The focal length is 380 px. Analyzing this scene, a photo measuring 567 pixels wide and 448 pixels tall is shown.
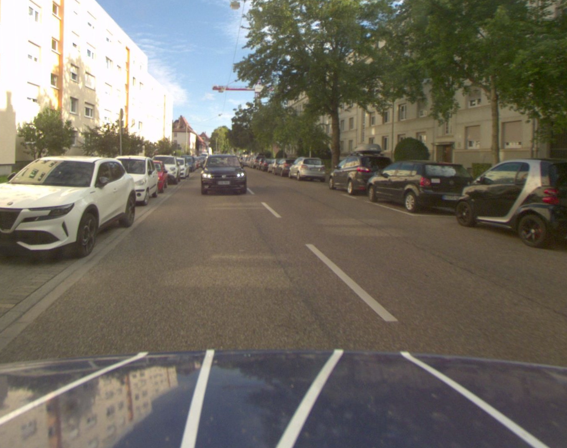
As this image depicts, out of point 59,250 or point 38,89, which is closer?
point 59,250

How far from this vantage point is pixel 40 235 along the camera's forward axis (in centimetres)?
473

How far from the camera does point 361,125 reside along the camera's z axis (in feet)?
165

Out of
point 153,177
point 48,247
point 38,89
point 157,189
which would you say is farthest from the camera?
point 38,89

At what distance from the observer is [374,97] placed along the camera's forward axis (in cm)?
2930

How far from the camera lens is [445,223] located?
1041 cm

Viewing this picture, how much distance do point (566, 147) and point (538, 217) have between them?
21330mm

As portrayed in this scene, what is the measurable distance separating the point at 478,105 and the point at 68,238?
101 ft

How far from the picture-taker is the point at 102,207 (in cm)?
613

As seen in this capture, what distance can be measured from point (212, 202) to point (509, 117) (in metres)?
21.9

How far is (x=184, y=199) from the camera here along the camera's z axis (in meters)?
14.3

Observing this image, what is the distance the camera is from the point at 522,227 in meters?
7.57

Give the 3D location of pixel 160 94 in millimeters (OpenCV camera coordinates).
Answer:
(-25140, -26108, 71324)

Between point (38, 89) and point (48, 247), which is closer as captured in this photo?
point (48, 247)

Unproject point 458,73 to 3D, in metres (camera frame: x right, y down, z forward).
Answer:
(7.01, -6.23, 16.44)

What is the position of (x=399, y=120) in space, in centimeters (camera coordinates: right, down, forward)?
(1130, -1057, 3999)

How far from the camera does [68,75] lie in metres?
26.3

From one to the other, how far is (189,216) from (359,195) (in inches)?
320

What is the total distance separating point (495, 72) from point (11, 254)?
48.4 feet

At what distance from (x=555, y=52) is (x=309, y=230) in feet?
30.4

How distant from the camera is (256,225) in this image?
891cm

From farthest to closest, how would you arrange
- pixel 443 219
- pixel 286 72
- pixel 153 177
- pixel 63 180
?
pixel 286 72
pixel 153 177
pixel 443 219
pixel 63 180

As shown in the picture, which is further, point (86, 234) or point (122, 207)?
point (122, 207)
